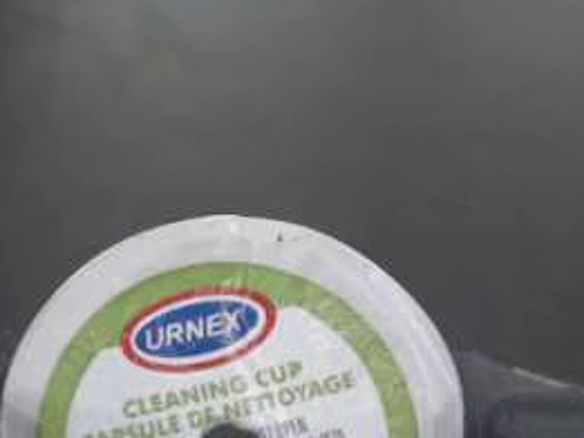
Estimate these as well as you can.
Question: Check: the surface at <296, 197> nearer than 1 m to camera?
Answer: yep

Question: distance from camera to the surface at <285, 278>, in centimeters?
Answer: about 11.8 cm

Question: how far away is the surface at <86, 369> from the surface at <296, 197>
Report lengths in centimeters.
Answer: about 29.5 cm

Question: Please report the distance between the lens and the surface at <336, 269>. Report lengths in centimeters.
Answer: about 11.9 cm

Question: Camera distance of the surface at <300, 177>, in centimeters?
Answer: about 41.6 cm

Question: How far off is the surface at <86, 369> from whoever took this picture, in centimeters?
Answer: about 11.7 cm

